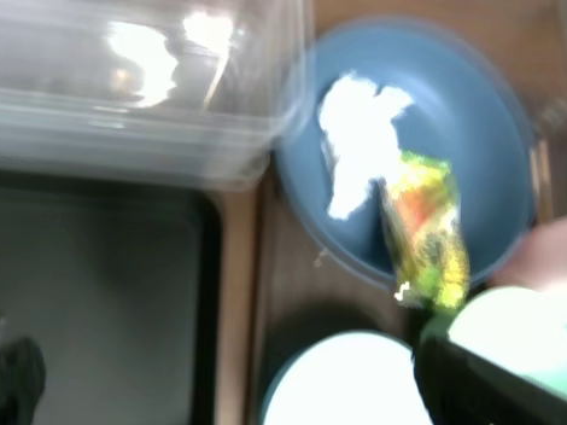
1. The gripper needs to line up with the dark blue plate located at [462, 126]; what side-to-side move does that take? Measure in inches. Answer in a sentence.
In the left-right direction, the dark blue plate located at [462, 126] is displaced from the claw by 7.7 in to the right.
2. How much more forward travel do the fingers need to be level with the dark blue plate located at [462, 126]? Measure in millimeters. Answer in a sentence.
The along-axis distance from the fingertips to the dark blue plate located at [462, 126] works out to 251 mm.
